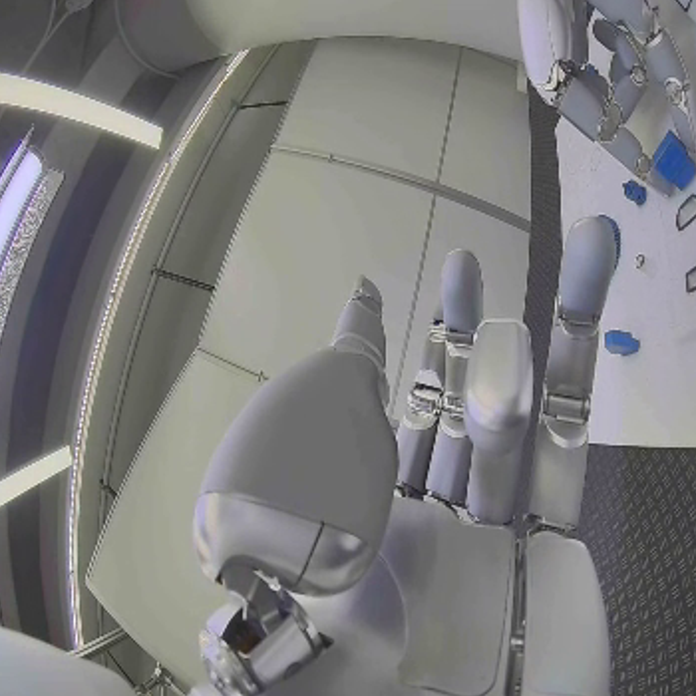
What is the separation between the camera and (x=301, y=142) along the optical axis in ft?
3.834

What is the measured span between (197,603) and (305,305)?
3.472ft

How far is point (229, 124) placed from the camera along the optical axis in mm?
1665

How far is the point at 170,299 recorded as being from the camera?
4.844ft

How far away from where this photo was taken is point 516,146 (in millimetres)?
1007

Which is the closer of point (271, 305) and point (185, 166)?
point (271, 305)

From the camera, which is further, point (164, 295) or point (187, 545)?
point (164, 295)

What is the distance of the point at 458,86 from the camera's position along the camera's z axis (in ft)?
3.528

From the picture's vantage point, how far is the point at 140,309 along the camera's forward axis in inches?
54.37

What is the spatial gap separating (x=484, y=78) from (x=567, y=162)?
1305mm

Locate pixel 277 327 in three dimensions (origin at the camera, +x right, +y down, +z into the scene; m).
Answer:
(-0.282, -0.067, 1.063)

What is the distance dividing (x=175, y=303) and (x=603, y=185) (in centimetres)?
184.3

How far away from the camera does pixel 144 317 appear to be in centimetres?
143.5

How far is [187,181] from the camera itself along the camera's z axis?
1.558 metres

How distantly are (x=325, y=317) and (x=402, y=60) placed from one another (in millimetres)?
1220

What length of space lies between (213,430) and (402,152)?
1251 millimetres

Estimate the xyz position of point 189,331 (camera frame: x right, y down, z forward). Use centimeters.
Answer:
(-92.3, -7.5, 143.6)

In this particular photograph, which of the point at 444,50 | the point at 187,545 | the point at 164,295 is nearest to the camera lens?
the point at 187,545

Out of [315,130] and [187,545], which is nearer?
[187,545]

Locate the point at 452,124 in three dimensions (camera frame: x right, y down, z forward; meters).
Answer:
(0.485, -0.863, 1.061)

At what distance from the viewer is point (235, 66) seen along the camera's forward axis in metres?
1.585

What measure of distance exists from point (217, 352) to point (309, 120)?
100.0 cm

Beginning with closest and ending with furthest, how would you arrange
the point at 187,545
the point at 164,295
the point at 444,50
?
1. the point at 187,545
2. the point at 444,50
3. the point at 164,295
